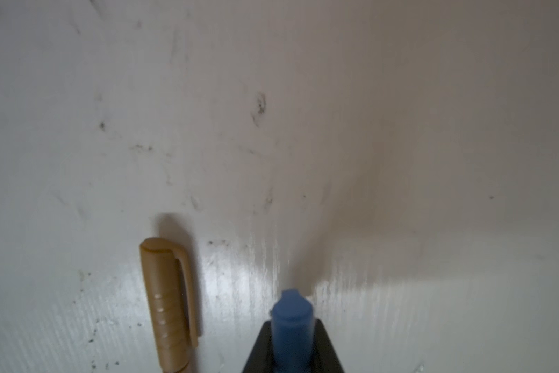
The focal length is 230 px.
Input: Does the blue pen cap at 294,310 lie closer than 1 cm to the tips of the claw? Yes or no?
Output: no
